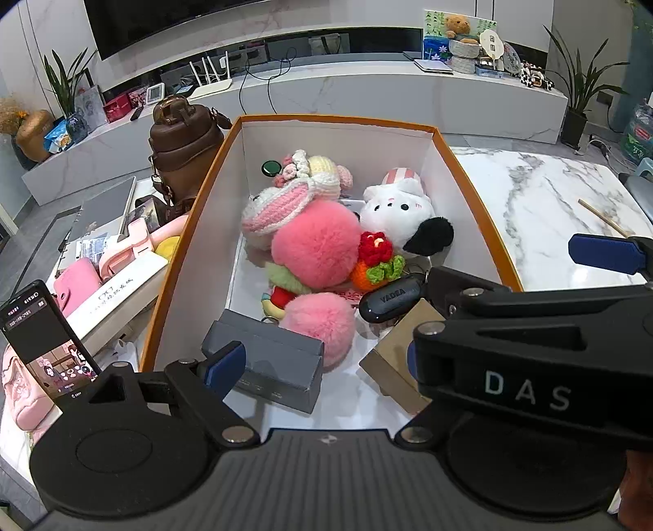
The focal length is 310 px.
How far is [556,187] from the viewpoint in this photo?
39.2 cm

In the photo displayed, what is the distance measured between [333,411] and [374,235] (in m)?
0.15

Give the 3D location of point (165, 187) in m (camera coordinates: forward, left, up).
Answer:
(0.367, 0.223, 0.117)

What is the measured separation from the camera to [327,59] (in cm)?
126.1

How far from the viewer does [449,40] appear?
1041 millimetres

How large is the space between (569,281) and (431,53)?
1.41 metres

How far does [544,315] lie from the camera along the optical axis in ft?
0.22

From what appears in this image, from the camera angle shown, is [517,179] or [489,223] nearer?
[489,223]

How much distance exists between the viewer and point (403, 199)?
27.3 cm

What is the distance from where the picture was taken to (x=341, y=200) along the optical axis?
355 millimetres

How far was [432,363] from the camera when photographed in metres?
0.07

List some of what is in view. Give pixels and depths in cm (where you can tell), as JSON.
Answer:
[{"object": "phone", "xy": [49, 339]}, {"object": "orange-rimmed box", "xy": [196, 228], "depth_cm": 19.3}, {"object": "white carton", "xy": [122, 294], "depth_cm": 26.4}, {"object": "pink case", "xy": [77, 286], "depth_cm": 30.8}, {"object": "grey box", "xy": [269, 360], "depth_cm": 17.1}]

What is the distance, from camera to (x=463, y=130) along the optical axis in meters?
1.25

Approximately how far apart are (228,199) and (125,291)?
0.483 ft

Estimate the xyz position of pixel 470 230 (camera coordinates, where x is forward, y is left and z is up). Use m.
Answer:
(0.228, -0.117, 0.034)

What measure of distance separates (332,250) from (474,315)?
167 millimetres

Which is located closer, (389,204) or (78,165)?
(389,204)

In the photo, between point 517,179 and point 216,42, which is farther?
point 216,42
